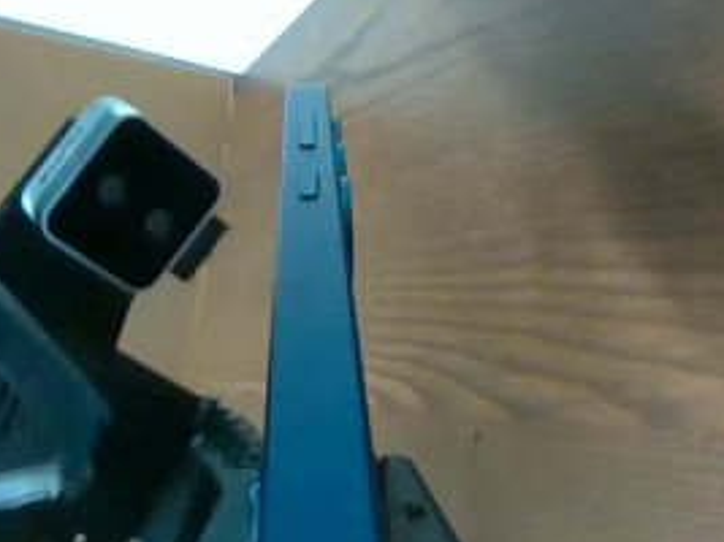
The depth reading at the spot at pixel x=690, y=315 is 12.5 inches.
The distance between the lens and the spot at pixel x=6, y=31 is 34.8 inches.
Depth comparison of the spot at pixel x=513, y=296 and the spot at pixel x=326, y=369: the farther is the spot at pixel x=513, y=296.
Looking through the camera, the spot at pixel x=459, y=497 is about 17.0 inches away.
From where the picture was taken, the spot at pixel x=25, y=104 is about 34.9 inches away.
